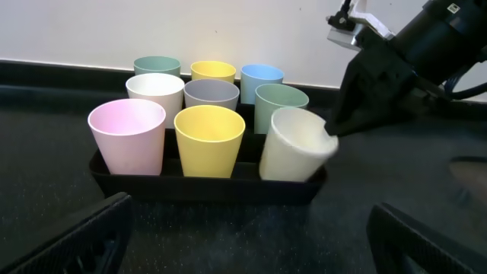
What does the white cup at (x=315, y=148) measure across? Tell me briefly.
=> From the image, the width of the white cup at (x=315, y=148) is estimated at 2.7 in.
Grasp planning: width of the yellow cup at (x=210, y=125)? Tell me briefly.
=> The span of the yellow cup at (x=210, y=125) from edge to edge is 2.4 in.
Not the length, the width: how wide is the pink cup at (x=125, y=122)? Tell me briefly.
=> Edge to edge, the pink cup at (x=125, y=122) spans 2.6 in.
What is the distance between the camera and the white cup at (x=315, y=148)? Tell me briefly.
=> In camera coordinates, the white cup at (x=315, y=148) has a depth of 10.5 in.
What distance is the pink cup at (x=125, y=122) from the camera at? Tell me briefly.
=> The pink cup at (x=125, y=122) sits 11.1 in from the camera.
